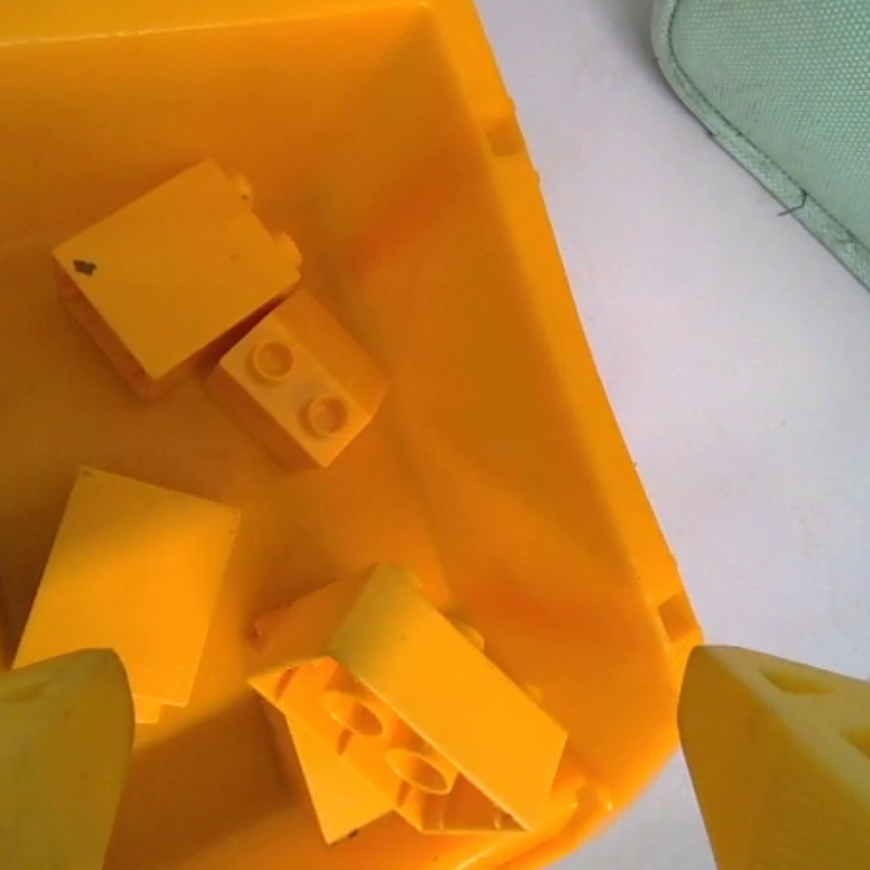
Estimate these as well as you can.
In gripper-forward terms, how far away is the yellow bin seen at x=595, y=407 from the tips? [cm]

roughly 4.8cm

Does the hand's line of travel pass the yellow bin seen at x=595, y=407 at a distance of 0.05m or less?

yep

